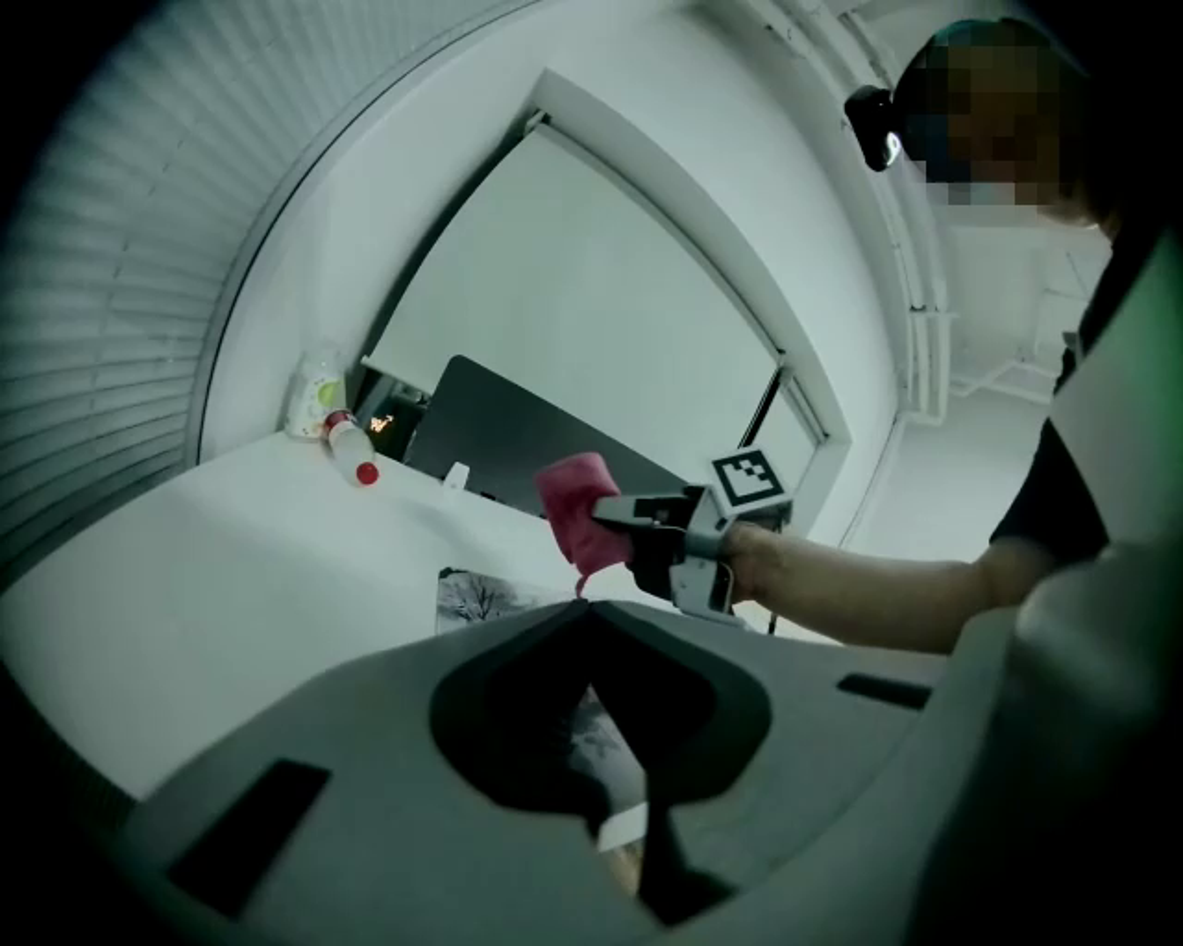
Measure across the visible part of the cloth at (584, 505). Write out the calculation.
Actual size ≈ 12.7 cm
Endpoints: (566, 458), (607, 565)
Size in the image = √((607 − 566)² + (565 − 458)²) = 115 px
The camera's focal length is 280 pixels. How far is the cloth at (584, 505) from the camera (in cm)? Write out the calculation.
Distance = focal length × actual size ÷ size in the image = 280 × 12.7 ÷ 115 = 30.9 cm
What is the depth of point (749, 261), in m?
0.754
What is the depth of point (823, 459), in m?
1.505
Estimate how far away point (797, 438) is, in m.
1.419
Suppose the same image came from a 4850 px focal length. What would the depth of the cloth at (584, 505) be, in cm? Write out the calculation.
Distance = focal length × actual size ÷ size in the image = 4850 × 12.7 ÷ 115 = 535.6 cm
